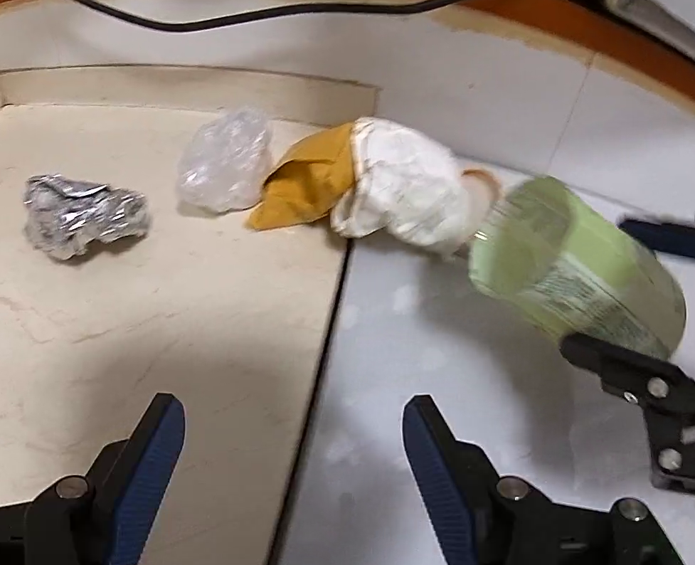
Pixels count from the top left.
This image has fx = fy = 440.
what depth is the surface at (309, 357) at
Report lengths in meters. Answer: 0.213m.
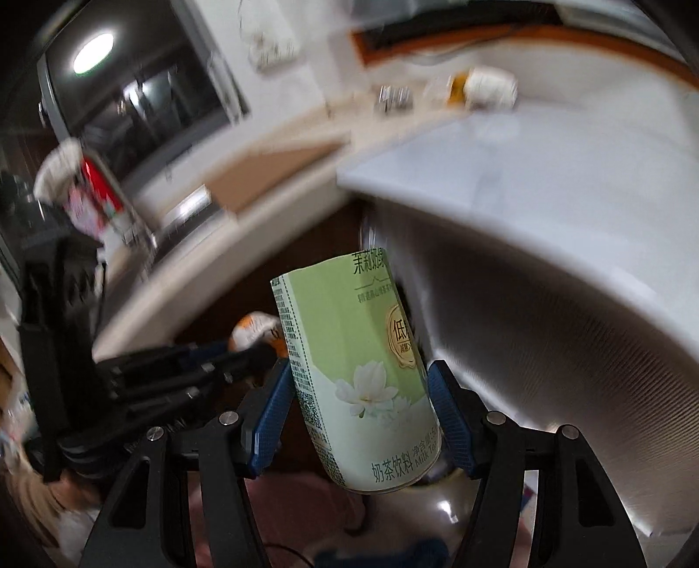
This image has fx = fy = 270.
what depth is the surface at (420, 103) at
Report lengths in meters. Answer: 0.377m.
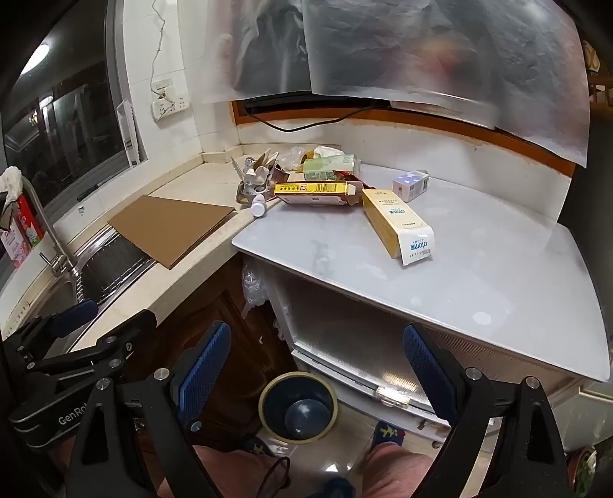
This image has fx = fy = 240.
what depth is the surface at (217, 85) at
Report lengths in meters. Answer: 0.543m.
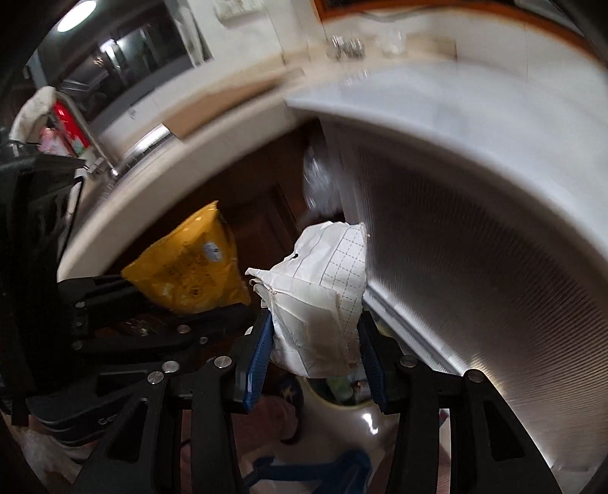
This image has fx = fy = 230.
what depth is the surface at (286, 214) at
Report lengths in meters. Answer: 0.307m.
